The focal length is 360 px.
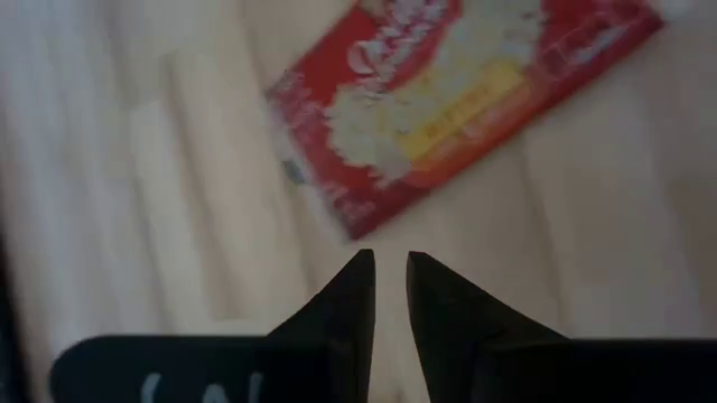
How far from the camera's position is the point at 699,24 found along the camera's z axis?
0.464ft

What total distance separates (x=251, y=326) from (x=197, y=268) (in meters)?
0.059

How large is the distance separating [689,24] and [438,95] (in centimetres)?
10.0

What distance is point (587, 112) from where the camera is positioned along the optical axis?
0.517 feet

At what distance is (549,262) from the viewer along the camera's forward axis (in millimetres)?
167

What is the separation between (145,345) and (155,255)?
0.276 metres

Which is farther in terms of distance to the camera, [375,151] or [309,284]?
[309,284]

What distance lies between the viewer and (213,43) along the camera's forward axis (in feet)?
0.799

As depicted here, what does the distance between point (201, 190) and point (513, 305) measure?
0.209 metres

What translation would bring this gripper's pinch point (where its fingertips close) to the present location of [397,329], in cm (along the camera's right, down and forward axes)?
(1.0, 4.9, 8.9)

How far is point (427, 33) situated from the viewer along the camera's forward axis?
0.172 metres

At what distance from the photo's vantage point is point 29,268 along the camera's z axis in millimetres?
345

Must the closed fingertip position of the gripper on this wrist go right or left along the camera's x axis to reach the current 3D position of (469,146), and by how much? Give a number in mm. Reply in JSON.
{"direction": "right", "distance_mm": 40}

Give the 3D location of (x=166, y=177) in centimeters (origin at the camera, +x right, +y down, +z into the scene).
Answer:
(-14.3, -2.0, 26.6)

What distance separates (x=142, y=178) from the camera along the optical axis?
276 millimetres

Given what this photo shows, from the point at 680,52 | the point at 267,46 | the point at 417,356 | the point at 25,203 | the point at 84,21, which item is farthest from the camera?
the point at 25,203

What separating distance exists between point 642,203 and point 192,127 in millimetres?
264

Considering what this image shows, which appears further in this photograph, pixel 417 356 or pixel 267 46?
pixel 267 46

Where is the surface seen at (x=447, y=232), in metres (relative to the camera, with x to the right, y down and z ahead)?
(0.044, 0.014, 0.185)

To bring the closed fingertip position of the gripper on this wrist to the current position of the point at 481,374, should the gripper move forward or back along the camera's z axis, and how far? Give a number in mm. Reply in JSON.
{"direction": "back", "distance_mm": 53}

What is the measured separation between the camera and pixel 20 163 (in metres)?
0.346

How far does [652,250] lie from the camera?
0.493 ft

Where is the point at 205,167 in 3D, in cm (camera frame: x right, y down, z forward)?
(-10.7, -2.6, 25.0)

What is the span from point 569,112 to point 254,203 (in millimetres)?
181

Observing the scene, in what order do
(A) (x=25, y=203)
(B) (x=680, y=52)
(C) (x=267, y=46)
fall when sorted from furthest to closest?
(A) (x=25, y=203), (C) (x=267, y=46), (B) (x=680, y=52)

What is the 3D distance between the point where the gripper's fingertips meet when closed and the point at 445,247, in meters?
0.083

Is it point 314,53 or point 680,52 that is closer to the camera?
point 680,52
